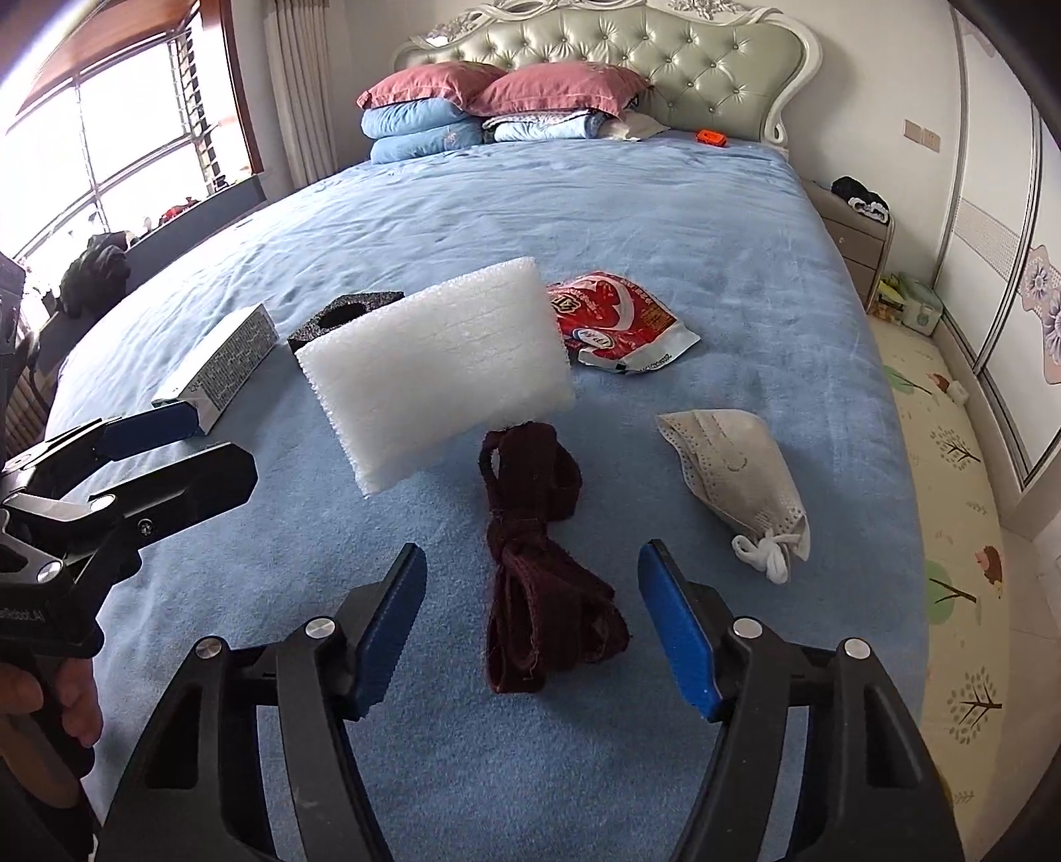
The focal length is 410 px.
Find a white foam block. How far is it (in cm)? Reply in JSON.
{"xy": [438, 365], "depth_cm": 12.2}
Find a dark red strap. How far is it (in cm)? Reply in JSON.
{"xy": [531, 504], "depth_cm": 14.1}
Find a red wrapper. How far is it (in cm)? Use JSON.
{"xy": [617, 319], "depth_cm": 22.8}
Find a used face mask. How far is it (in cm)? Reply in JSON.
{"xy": [737, 465], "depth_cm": 13.4}
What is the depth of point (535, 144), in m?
1.067
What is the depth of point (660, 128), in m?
1.188
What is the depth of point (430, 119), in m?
1.207
